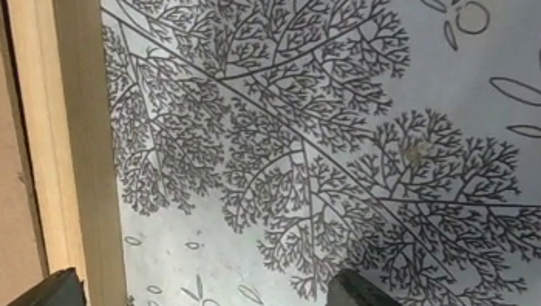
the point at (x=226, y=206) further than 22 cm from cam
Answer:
No
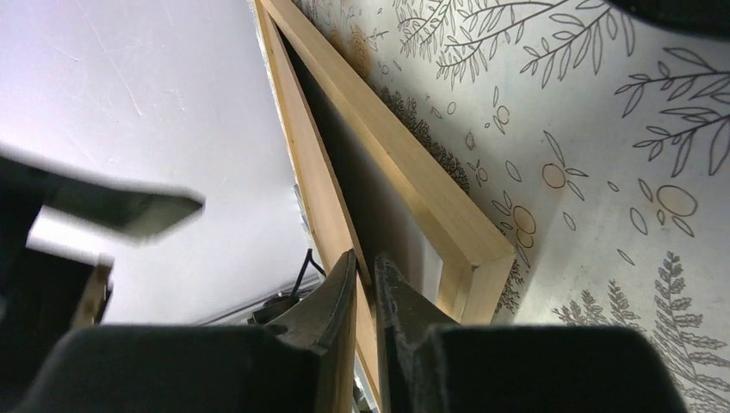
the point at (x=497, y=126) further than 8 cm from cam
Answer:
Yes
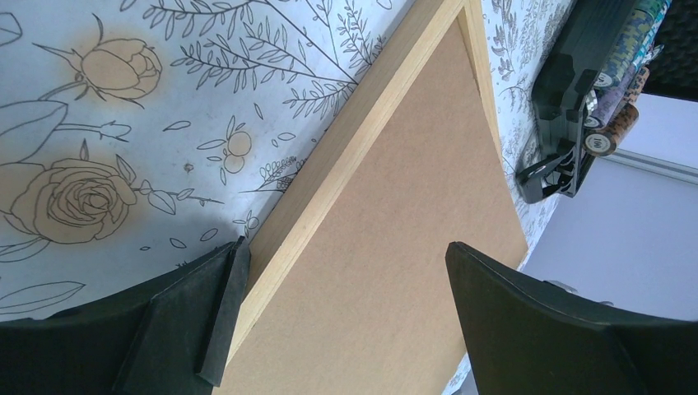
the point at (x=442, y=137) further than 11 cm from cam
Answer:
Yes
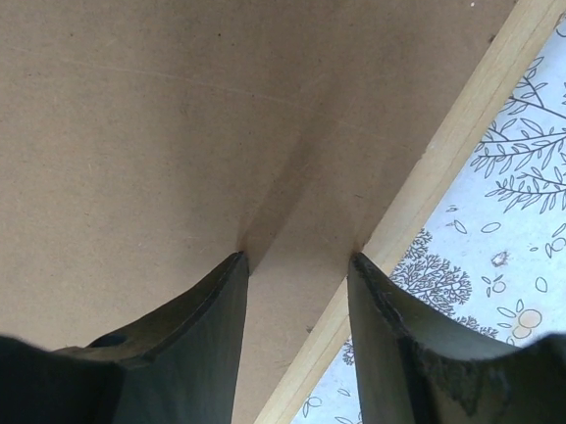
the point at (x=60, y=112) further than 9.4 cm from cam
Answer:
Yes
